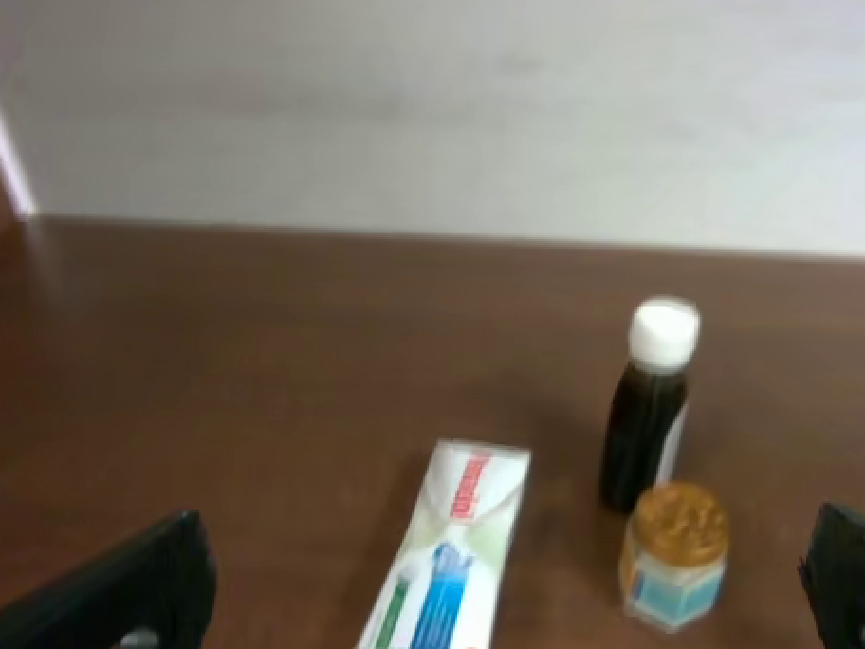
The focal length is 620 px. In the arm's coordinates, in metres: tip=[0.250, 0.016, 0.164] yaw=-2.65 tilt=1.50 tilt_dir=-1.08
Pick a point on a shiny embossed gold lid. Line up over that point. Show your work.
Shiny embossed gold lid: pixel (680, 522)
Where the gripper would land: below the picture
Error right in the picture ≈ 0.075 m
Error up in the picture ≈ 0.120 m
Picture right, in the arm's axes = (cos(yaw), sin(yaw)) = (cos(-2.65), sin(-2.65)) = (-0.882, -0.472)
Picture up, in the arm's axes = (-sin(yaw), cos(yaw)) = (0.472, -0.882)
Move = error right · picture right + error up · picture up = 0.075 · (-0.882, -0.472) + 0.120 · (0.472, -0.882) = (-0.010, -0.141) m
Goal = tip + move = (0.250, 0.016) + (-0.010, -0.141) = (0.240, -0.125) m
Distance to move = √((-0.010)² + (-0.141)²) = 0.141 m
Lined up before the move (within 0.02 m)? 0.141 ≥ 0.02, so no
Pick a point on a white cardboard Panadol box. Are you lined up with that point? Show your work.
White cardboard Panadol box: pixel (435, 606)
Where the gripper would land: below the picture
Error right in the picture ≈ -0.026 m
Error up in the picture ≈ 0.091 m
Picture right, in the arm's axes = (cos(yaw), sin(yaw)) = (cos(-2.65), sin(-2.65)) = (-0.882, -0.472)
Picture up, in the arm's axes = (-sin(yaw), cos(yaw)) = (0.472, -0.882)
Move = error right · picture right + error up · picture up = -0.026 · (-0.882, -0.472) + 0.091 · (0.472, -0.882) = (0.066, -0.068) m
Goal = tip + move = (0.250, 0.016) + (0.066, -0.068) = (0.316, -0.052) m
Distance to move = √(0.066² + (-0.068)²) = 0.095 m
Lined up (within 0.02 m)? 0.095 ≥ 0.02, so no
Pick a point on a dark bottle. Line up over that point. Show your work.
Dark bottle: pixel (651, 393)
Where the gripper would land: below the picture
Error right in the picture ≈ 0.068 m
Error up in the picture ≈ 0.172 m
Picture right, in the arm's axes = (cos(yaw), sin(yaw)) = (cos(-2.65), sin(-2.65)) = (-0.882, -0.472)
Picture up, in the arm's axes = (-sin(yaw), cos(yaw)) = (0.472, -0.882)
Move = error right · picture right + error up · picture up = 0.068 · (-0.882, -0.472) + 0.172 · (0.472, -0.882) = (0.021, -0.184) m
Goal = tip + move = (0.250, 0.016) + (0.021, -0.184) = (0.271, -0.168) m
Distance to move = √(0.021² + (-0.184)²) = 0.185 m
Lined up before the move (within 0.02 m)? 0.185 ≥ 0.02, so no
